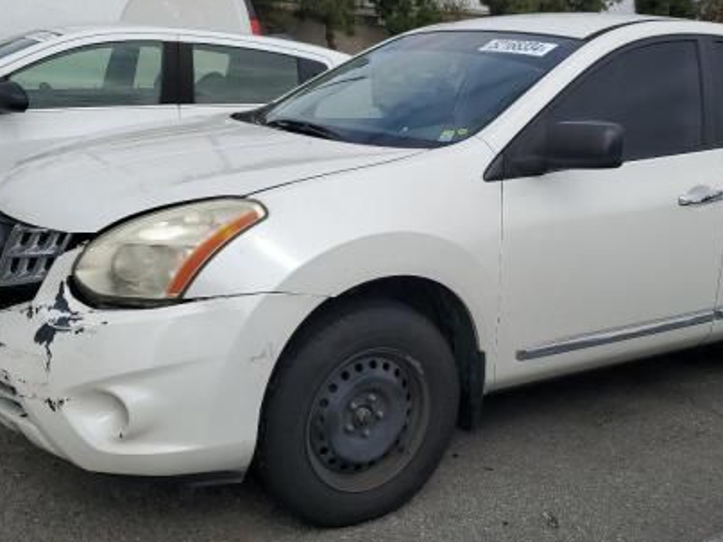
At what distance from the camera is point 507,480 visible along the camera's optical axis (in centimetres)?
354

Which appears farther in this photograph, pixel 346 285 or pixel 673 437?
pixel 673 437

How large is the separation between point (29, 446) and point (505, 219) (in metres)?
1.94

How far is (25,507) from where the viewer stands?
319 centimetres

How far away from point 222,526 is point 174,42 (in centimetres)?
379

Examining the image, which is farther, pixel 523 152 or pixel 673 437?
pixel 673 437

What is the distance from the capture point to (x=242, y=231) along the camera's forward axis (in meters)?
2.77

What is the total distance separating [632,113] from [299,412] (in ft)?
5.92

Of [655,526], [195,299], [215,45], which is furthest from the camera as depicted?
[215,45]

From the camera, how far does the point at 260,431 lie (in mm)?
2878

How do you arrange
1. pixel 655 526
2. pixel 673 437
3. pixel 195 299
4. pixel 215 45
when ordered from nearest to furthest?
pixel 195 299 → pixel 655 526 → pixel 673 437 → pixel 215 45

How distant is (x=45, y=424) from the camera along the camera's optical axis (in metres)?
2.79

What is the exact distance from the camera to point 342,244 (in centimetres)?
287

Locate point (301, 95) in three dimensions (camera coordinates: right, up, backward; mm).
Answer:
(-262, 770, -4271)

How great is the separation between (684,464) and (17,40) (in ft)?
15.3

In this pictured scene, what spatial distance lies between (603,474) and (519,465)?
317 millimetres

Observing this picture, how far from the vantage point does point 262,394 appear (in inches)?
110

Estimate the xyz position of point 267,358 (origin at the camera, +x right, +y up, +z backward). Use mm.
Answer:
(-267, -250, -2780)

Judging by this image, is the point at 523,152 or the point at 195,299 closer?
the point at 195,299

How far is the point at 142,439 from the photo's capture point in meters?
2.73

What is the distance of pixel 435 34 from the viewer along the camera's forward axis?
4.23 m

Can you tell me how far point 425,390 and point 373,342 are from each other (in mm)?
305

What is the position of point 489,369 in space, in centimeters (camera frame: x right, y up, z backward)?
(44, -34, -333)
